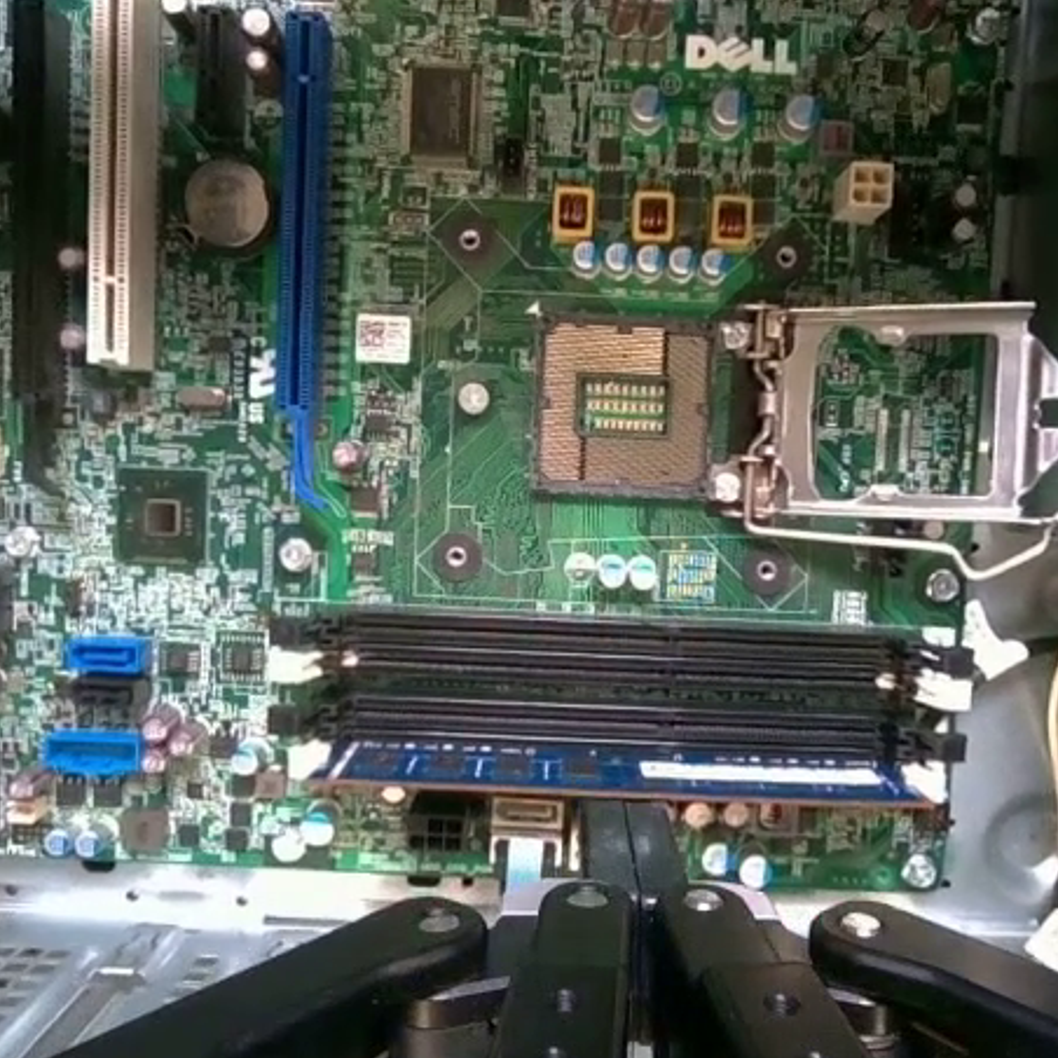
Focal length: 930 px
The true width of the open processor socket is 4.0 cm.
Taking depth into account, the open processor socket at column 628, row 406 and the motherboard at column 490, row 513 are 4.2 cm apart.
The camera is separated from the open processor socket by 22.2 cm.
The distance from the camera to the ram comes out to 20.7 cm.
The range from the camera to the motherboard is 22.5 cm.
